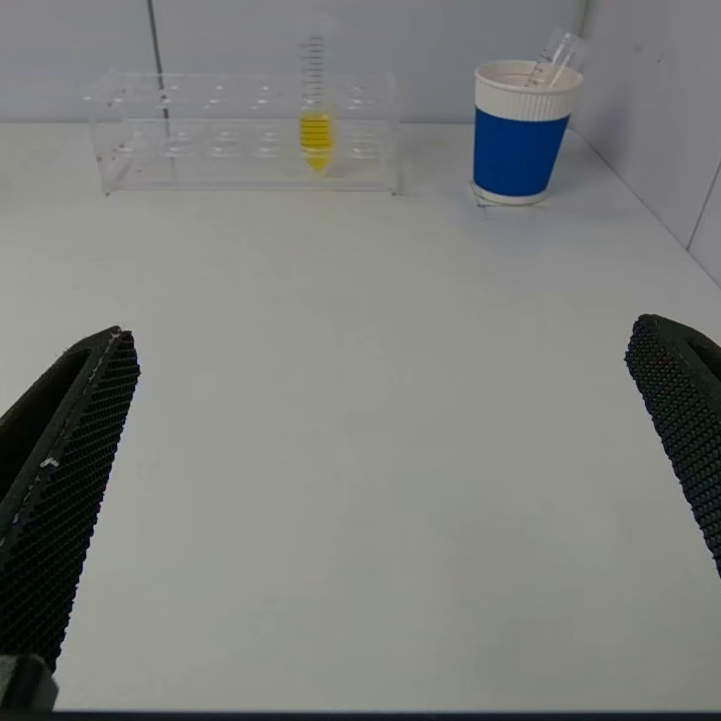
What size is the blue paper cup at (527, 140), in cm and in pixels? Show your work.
Physical span: about 10.7 cm
Edges: (525, 204), (530, 61)
Apparent span = sqrt((530 - 525)^2 + (204 - 61)^2) = 143 px
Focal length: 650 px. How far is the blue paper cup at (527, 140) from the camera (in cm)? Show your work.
Depth = focal length * physical span / apparent span = 650 * 10.7 / 143 = 48.6 cm
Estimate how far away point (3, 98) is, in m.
0.645
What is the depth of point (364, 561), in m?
0.254
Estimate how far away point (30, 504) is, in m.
0.083
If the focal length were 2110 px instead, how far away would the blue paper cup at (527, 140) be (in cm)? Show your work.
Depth = focal length * physical span / apparent span = 2110 * 10.7 / 143 = 157.9 cm
